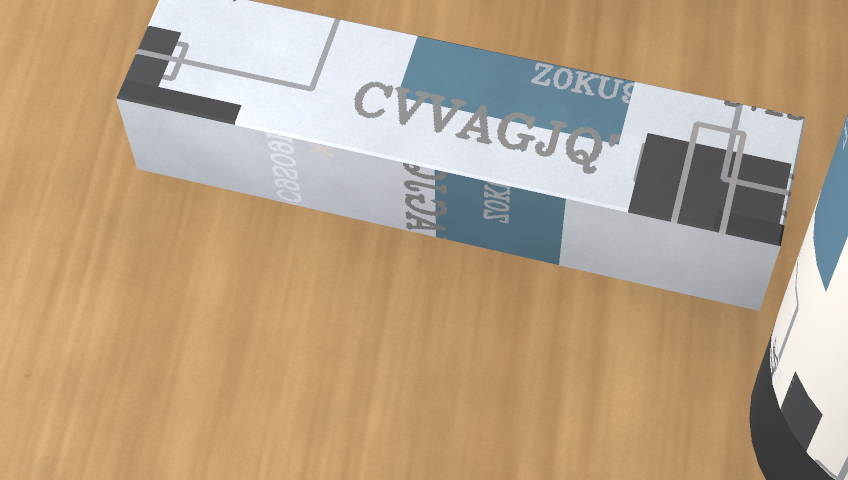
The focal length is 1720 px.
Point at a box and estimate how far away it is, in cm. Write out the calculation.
Location: (465, 145)
Edges: (126, 75), (786, 215)
Apparent span = √((786 - 126)² + (215 - 75)²) = 675 px
Actual span ≈ 20.5 cm
Distance = focal length · actual span / apparent span = 1720 · 20.5 / 675 = 52.2 cm
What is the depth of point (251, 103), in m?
0.525
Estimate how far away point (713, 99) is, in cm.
52.3
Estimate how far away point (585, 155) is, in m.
0.513
